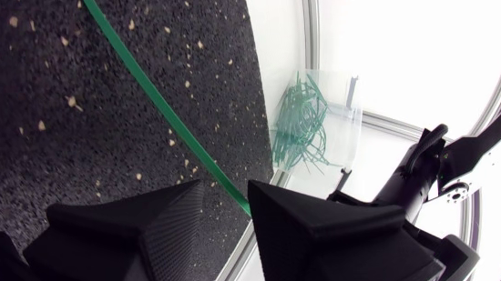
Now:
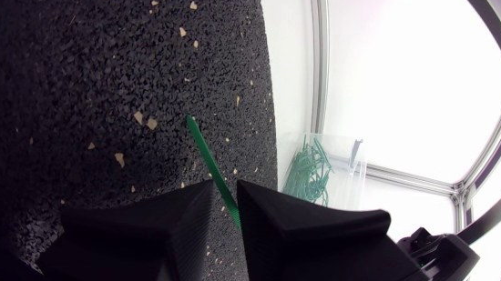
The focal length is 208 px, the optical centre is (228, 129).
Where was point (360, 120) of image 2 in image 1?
[356, 62]
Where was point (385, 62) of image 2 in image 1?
[376, 1]
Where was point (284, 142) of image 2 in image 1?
[270, 63]
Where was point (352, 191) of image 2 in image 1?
[350, 119]
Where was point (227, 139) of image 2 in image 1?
[186, 2]
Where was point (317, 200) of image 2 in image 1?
[312, 128]
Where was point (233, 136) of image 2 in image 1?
[194, 4]
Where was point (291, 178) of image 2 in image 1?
[284, 109]
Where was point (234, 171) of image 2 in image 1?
[199, 43]
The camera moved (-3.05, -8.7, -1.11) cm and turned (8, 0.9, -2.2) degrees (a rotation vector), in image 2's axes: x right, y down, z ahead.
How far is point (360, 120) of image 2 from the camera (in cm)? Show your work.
Same point in image 1: (356, 62)
Lens distortion: too large to triangulate
Depth ≈ 57.7 cm
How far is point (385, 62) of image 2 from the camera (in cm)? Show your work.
Same point in image 1: (376, 1)
Lens distortion: too large to triangulate
Depth ≈ 41.8 cm
